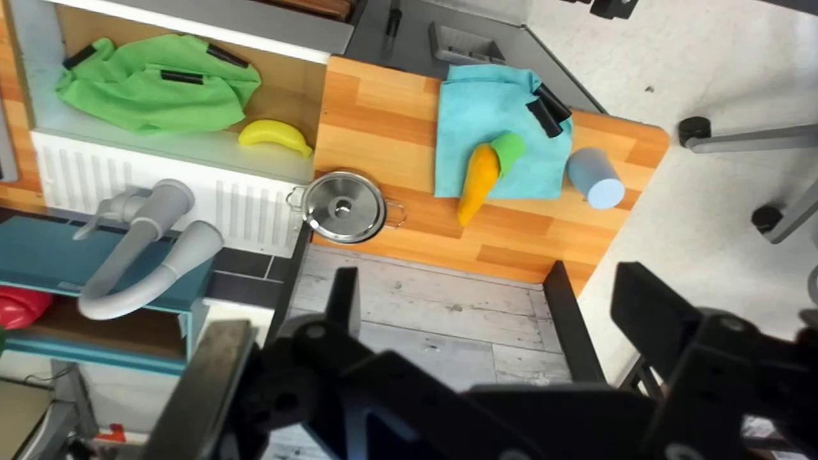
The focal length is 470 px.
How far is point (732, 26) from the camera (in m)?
0.99
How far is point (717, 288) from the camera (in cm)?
139.5
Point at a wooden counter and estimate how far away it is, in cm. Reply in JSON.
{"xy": [383, 121], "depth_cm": 52.2}
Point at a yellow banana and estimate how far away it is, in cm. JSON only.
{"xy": [274, 135], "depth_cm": 61.1}
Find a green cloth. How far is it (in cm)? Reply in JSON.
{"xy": [153, 87], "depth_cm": 59.6}
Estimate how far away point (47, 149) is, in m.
0.59
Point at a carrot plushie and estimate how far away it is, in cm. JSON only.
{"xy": [481, 179], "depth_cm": 52.1}
